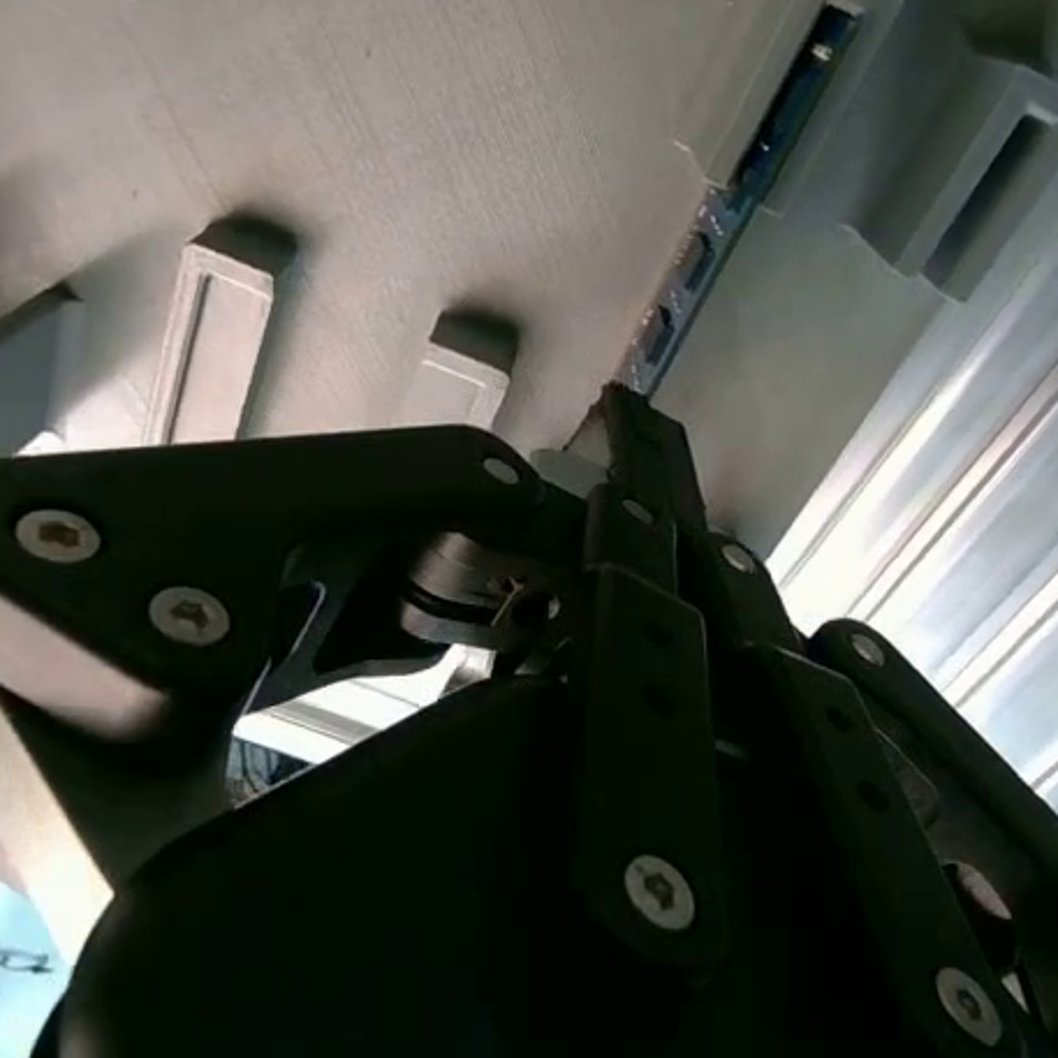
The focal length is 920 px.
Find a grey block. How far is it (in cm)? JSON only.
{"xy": [230, 272], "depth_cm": 16.9}
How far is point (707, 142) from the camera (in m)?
0.15
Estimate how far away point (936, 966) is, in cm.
7.0
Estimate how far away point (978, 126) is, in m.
0.14
